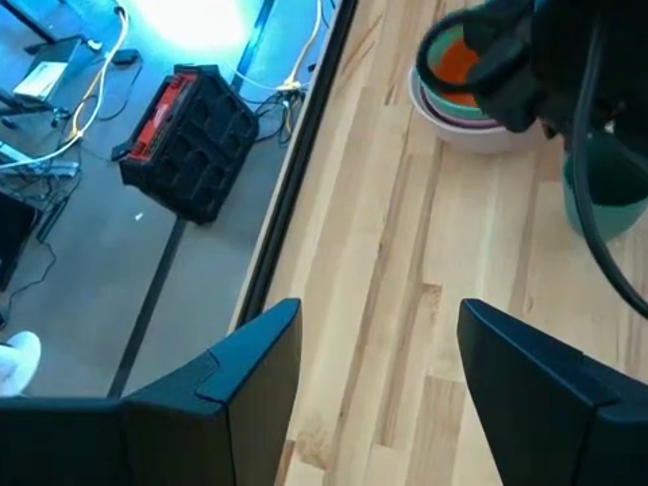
depth from camera for the spot at [280, 92]
(Unit: mm) No need to be exact. Say it as you would aloud. -> one thousand eight hundred ninety-eight millimetres
Estimate how far from the lens the spot at [450, 43] is. (Unit: mm) No need to be exact. Say it as you would aloud. -> five hundred eight millimetres
From this vantage point, how far off is the spot at [38, 65]? (Unit: mm) No need to be exact. Say it as you would aloud. -> two thousand seven hundred four millimetres
From this vantage point, how far off is the spot at [367, 361]? (Unit: mm) No need to be exact. Say it as you would aloud. -> four hundred ninety-seven millimetres
Give me the direct distance from the spot at [367, 361] to the spot at [38, 65]. (Unit: mm) No need to be exact. Say it as you would aloud. -> three thousand ninety millimetres
Does the camera see the spot at [294, 218] at a greater distance than the spot at [520, 292]? Yes or no? -> yes
Estimate the true distance between the spot at [294, 218] and the spot at [450, 43]. (Unit: mm) No need to be exact. Say it as you would aloud. -> two hundred ninety-five millimetres
